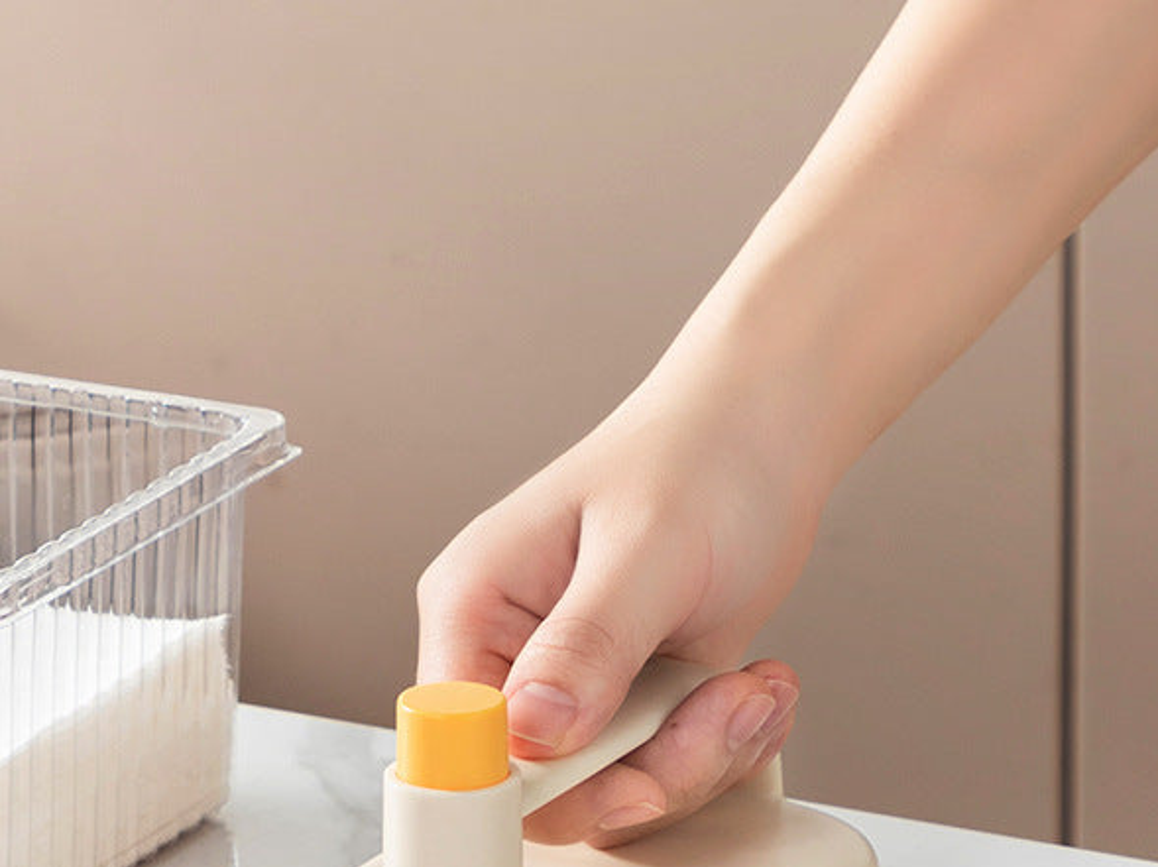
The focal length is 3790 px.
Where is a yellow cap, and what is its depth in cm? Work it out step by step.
Location: (453, 736)
Edges: (398, 734), (506, 740)
Size in the image = sqrt((506 - 398)^2 + (740 - 734)^2) = 108 px
Real size ≈ 2.3 cm
Distance from the camera = focal length * real size / size in the image = 3790 * 2.3 / 108 = 80.7 cm
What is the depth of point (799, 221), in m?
0.949
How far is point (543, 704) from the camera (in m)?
0.829
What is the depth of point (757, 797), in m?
0.900
